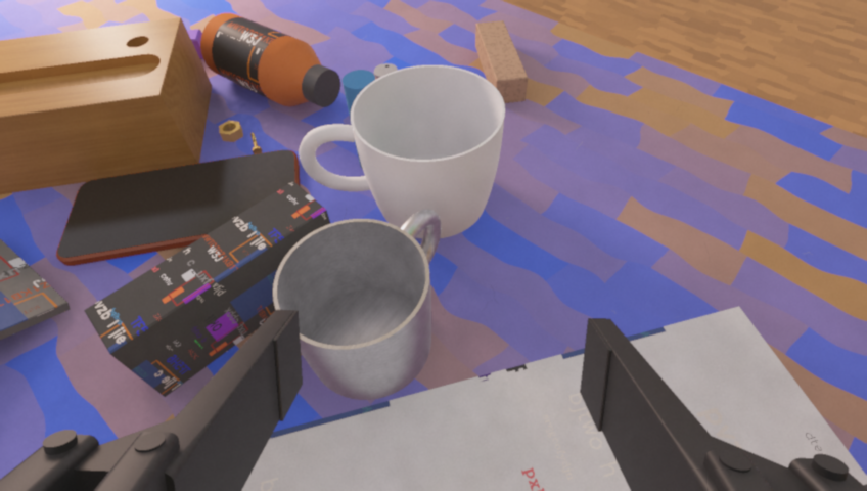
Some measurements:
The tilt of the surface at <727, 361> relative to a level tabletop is 0 degrees.
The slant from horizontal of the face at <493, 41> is 0 degrees.
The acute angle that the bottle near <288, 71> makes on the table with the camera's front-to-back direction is 51 degrees.
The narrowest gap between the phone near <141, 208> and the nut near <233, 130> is 2.6 cm.
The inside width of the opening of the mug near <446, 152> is 8.7 cm.
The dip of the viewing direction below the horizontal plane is 52 degrees.
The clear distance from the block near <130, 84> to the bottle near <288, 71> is 0.3 cm.
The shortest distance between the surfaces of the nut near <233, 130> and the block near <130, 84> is 1.5 cm.
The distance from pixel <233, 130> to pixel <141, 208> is 9.2 cm.
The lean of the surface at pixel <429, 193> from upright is 3 degrees.
